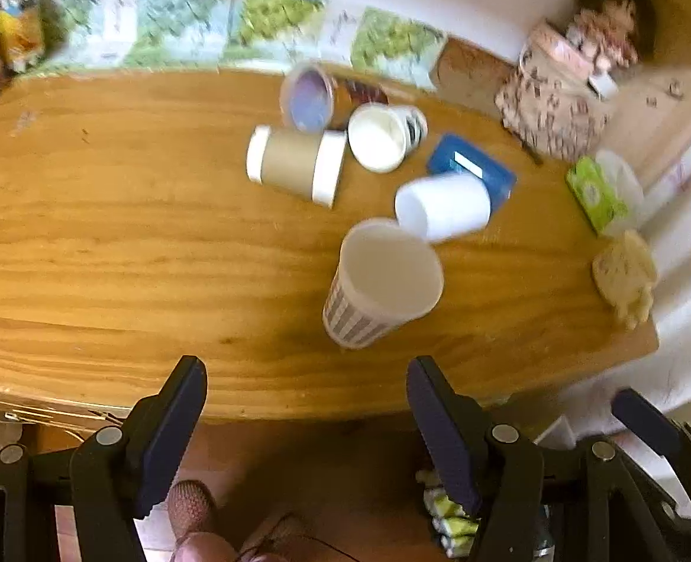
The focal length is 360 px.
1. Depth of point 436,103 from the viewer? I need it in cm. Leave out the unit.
53.5
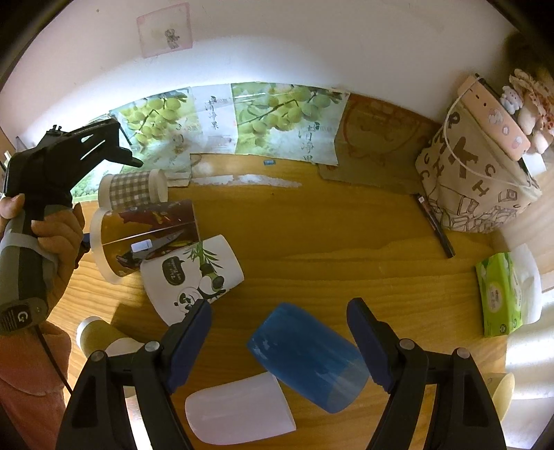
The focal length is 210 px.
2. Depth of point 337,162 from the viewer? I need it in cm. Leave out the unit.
29.0
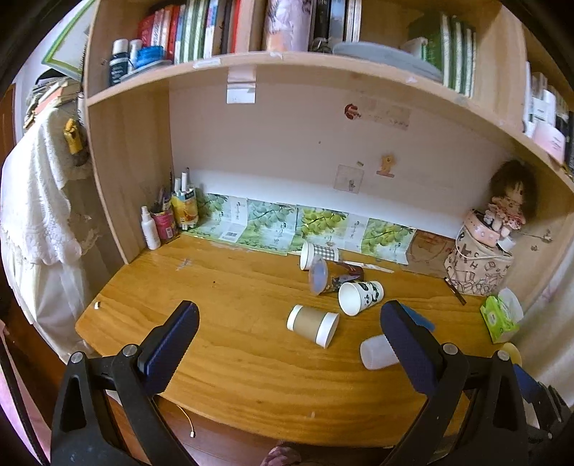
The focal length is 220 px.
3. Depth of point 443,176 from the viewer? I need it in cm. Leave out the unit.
46.5
